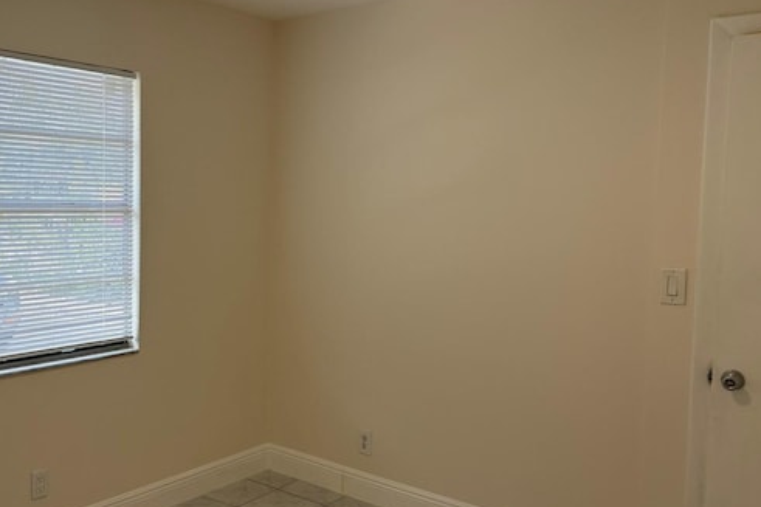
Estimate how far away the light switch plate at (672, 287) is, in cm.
273.2
